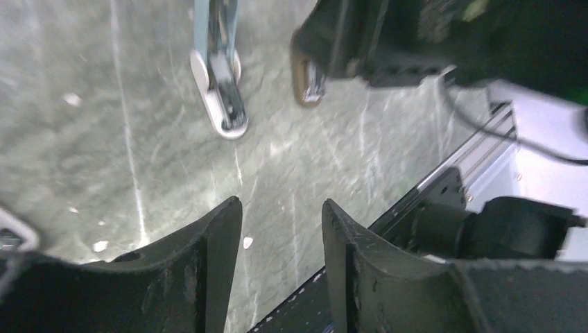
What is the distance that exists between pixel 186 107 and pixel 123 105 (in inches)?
1.63

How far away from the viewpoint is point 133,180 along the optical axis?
0.204m

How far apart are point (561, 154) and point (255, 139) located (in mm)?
511

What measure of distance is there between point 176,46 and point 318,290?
0.252m

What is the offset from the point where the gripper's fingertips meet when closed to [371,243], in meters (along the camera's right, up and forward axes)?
(0.029, -0.005, -0.061)

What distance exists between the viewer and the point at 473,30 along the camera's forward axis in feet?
0.413

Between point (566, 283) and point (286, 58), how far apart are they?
255 millimetres

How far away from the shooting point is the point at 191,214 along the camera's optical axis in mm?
227

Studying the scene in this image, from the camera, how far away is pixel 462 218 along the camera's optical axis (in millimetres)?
316

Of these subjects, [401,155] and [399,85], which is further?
[401,155]

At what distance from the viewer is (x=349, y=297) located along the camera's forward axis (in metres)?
0.080

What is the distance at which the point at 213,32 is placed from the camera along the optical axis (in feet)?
0.606

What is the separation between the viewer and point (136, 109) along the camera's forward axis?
202 millimetres

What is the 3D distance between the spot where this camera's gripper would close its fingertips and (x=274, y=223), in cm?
12.3

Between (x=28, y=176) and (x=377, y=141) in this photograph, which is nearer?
(x=28, y=176)

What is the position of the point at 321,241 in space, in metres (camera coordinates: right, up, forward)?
(0.028, -0.072, 0.299)

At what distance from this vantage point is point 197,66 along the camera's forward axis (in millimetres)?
209

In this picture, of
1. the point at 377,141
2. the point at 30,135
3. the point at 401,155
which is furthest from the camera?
the point at 401,155

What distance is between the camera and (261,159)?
0.837 ft

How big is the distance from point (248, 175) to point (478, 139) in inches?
14.87

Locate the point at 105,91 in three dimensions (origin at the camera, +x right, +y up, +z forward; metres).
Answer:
(-0.121, 0.049, 0.191)

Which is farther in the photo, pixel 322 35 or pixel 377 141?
pixel 377 141

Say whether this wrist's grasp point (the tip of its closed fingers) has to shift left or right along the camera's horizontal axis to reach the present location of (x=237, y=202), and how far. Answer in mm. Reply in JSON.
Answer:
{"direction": "left", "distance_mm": 19}

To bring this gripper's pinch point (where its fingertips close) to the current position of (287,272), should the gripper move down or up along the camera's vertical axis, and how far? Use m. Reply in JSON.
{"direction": "down", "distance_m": 0.080}

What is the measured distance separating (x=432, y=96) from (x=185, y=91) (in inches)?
11.96

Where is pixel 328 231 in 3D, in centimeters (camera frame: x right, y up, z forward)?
(1.5, -2.6, 12.6)

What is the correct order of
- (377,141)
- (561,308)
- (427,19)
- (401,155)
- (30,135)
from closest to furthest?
(561,308) → (427,19) → (30,135) → (377,141) → (401,155)
